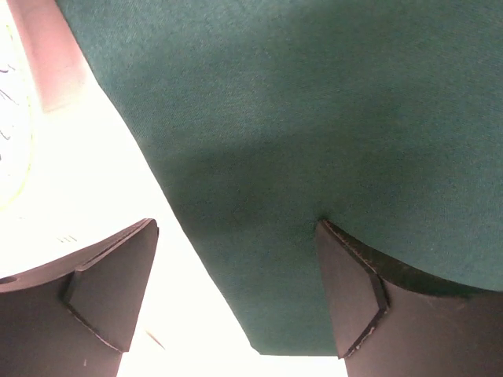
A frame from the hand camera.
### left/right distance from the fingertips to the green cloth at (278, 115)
Right 1.8 cm.

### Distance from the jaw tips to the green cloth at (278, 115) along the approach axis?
1.8 cm.

